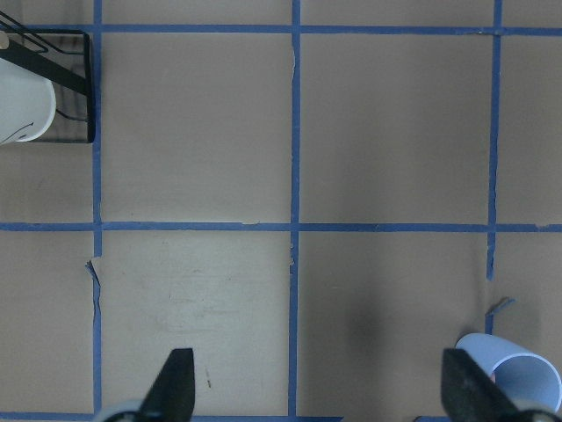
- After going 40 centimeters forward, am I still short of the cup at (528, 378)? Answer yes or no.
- No
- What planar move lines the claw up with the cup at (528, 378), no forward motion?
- The gripper is lined up with the cup at (528, 378) once it moves 25 centimeters to the right and 15 centimeters down.
